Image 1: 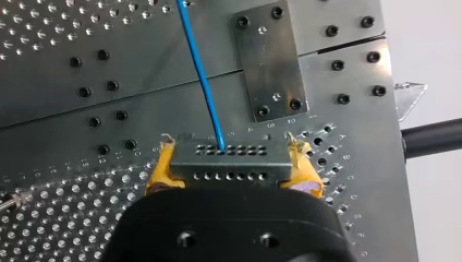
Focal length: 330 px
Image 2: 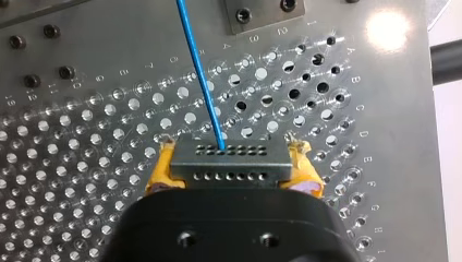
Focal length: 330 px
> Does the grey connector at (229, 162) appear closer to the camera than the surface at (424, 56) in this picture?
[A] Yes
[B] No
A
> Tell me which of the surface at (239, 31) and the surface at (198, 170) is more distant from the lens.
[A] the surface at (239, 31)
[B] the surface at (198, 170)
A
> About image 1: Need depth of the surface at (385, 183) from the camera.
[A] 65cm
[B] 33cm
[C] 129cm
B
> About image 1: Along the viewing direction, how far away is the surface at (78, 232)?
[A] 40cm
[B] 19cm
A
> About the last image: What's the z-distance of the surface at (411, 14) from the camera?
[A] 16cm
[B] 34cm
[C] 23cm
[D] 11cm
C
